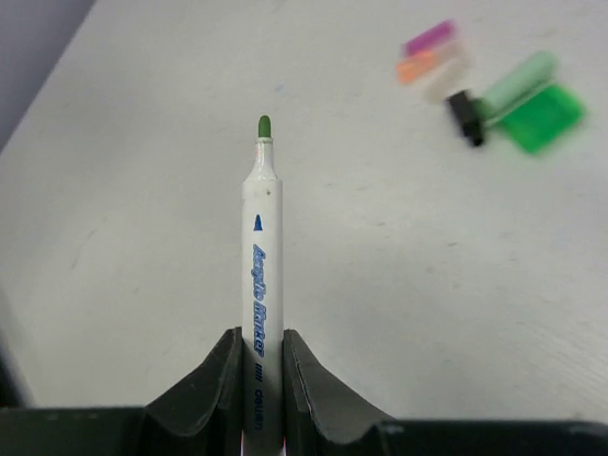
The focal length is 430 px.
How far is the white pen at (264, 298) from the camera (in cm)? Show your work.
Real size: about 1.1 cm
Endpoints: (242, 298), (282, 298)
Apparent size = 282 - 242 = 40 px
Depth = focal length * real size / apparent size = 430 * 1.1 / 40 = 11.8 cm
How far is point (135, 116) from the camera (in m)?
0.43
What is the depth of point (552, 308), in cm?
20.9
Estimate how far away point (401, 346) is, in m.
0.24
